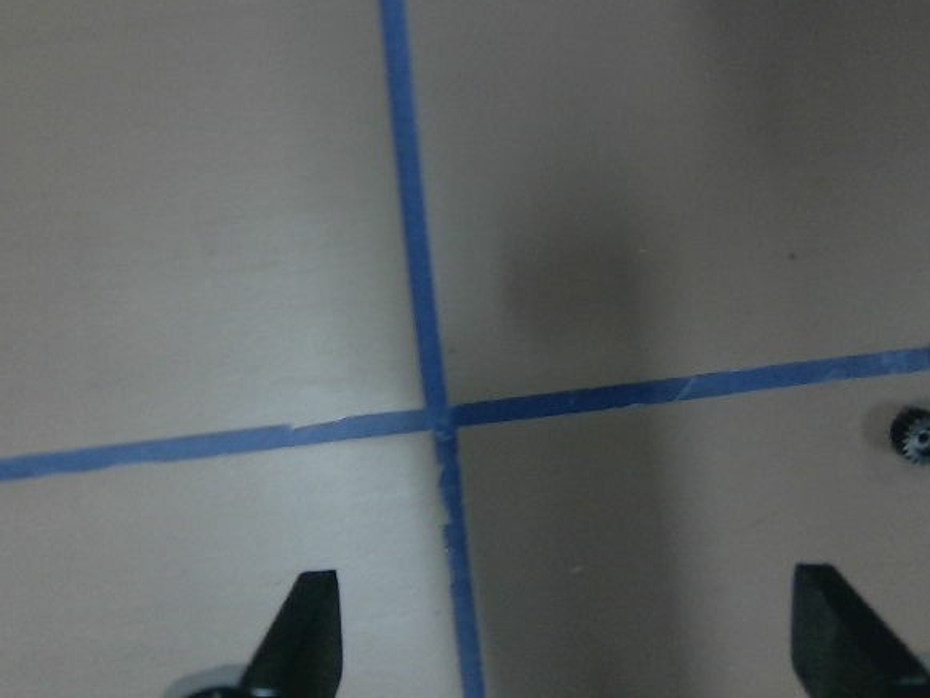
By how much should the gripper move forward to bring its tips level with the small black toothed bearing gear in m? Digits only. 0.153
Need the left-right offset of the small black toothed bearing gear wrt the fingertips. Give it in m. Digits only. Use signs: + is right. 0.162
